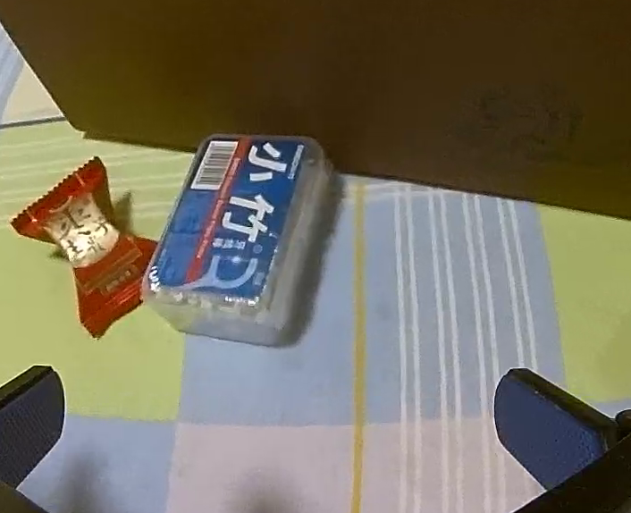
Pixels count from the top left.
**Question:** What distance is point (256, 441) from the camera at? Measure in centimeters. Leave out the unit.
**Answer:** 23.7

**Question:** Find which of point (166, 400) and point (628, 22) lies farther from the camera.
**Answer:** point (166, 400)

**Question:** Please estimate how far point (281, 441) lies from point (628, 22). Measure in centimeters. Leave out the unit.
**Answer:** 18.0

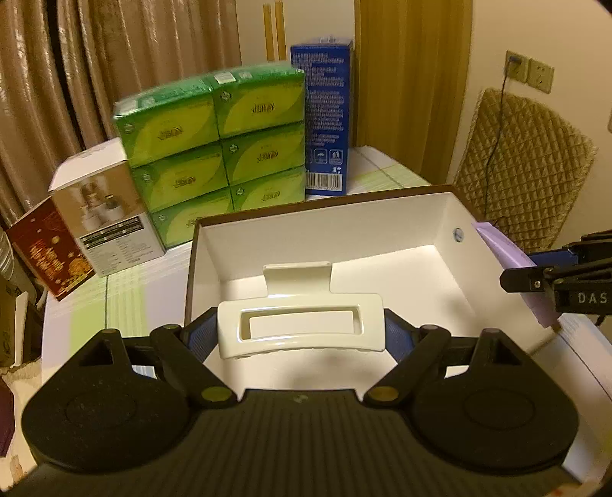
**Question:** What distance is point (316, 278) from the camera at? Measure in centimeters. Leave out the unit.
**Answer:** 14.1

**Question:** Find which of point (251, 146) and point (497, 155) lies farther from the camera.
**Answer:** point (497, 155)

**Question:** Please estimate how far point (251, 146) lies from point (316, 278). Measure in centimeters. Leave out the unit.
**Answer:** 31.1

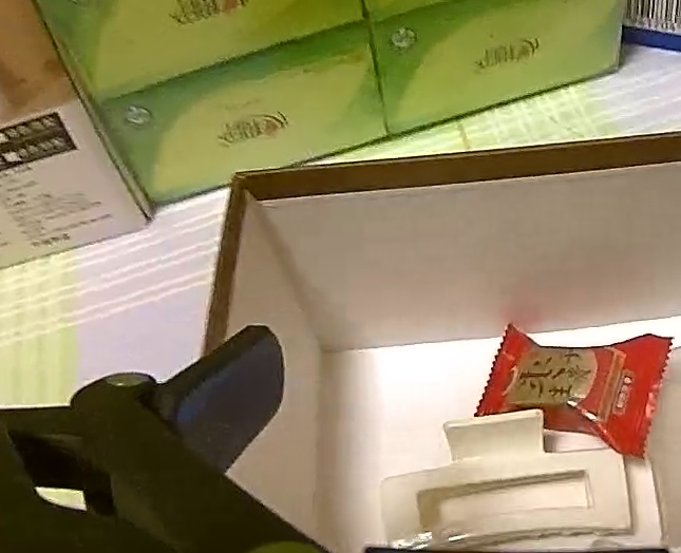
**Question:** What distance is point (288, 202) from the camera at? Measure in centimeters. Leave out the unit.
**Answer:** 26.1

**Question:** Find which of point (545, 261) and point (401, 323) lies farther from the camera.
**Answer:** point (401, 323)

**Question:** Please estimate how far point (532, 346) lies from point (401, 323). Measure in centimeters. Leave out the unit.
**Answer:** 5.4

